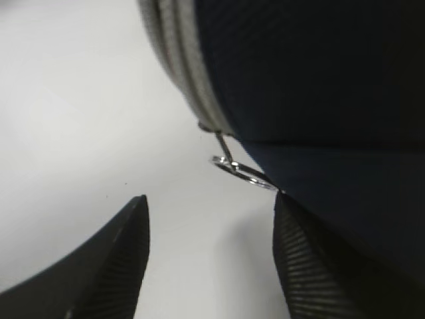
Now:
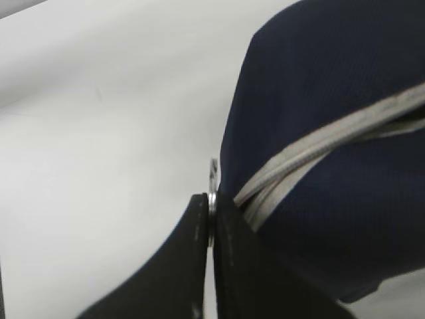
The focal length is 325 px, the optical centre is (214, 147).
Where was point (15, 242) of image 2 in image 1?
[10, 138]
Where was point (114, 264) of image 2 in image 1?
[124, 155]
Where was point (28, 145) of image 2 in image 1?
[30, 35]
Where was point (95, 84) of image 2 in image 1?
out of view
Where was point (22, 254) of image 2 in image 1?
[17, 151]
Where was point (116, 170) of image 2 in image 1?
[128, 46]
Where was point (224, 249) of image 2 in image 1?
on the gripper
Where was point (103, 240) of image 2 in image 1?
[112, 128]
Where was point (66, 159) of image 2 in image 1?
[70, 43]
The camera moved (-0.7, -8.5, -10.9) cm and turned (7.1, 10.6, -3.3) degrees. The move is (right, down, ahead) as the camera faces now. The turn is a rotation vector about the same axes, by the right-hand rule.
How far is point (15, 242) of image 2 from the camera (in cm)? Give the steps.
Match in image 1: (10, 138)
Lens distortion: small
Without the rotation = (10, 138) rotated by (-7.1, -10.6, 3.3) degrees = (-87, 165)
Disparity in x = -87 - 15 = -102 px
Pixels from centre = -87 - 214 = -301 px
Depth = (focal length × move right - pixels from centre × move ahead) / disparity = (325 × (-0.7) - (-301) × (-10.9)) / (-102) = (-227.5 - 3280.9) / (-102) = -3508.4 / (-102) = 34.4 cm
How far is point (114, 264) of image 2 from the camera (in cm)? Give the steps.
Match in image 1: (124, 155)
Lens distortion: small
Without the rotation = (124, 155) rotated by (-7.1, -10.6, 3.3) degrees = (52, 190)
Disparity in y = 190 - 264 = -74 px
Pixels from centre = 190 - 147 = 43 px
Depth = (focal length × move down - pixels from centre × move ahead) / disparity = (325 × (-8.5) - 43 × (-10.9)) / (-74) = (-2762.5 - (-468.7)) / (-74) = -2293.8 / (-74) = 31.0 cm
